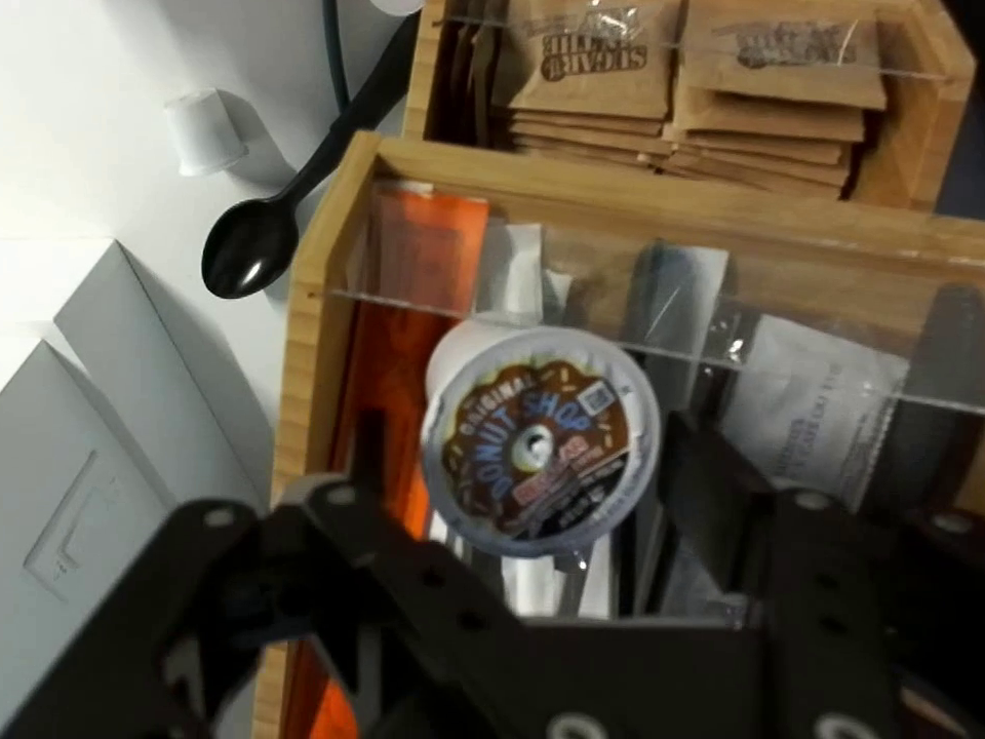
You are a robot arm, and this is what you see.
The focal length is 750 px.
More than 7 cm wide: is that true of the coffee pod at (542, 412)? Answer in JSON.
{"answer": false}
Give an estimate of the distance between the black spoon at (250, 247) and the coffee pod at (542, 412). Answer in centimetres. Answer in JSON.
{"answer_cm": 45.1}
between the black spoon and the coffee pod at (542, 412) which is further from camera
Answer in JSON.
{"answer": "black spoon"}
